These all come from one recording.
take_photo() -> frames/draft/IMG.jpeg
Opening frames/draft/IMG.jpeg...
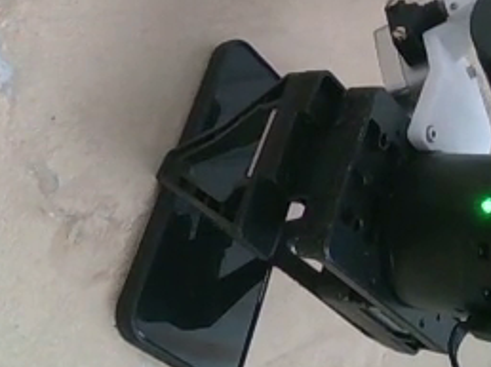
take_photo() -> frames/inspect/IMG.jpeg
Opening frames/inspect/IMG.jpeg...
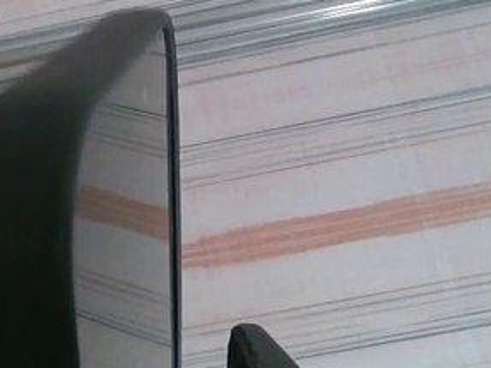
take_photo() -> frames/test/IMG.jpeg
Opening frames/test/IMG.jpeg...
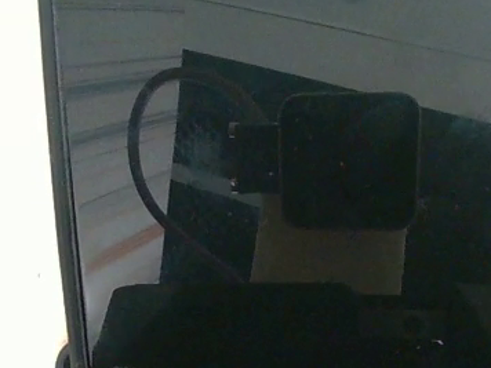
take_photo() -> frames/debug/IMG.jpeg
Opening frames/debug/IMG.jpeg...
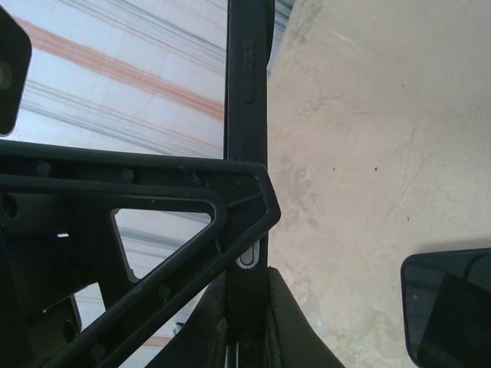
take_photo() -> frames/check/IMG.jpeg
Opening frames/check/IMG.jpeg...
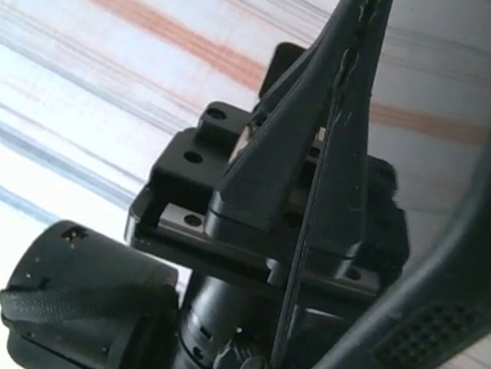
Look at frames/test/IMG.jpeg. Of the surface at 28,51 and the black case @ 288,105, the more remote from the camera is the surface at 28,51.
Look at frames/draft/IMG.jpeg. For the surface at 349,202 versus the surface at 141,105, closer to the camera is the surface at 349,202.
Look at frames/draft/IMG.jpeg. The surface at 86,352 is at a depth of eleven inches.
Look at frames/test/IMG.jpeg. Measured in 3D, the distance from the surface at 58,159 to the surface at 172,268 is one inch.
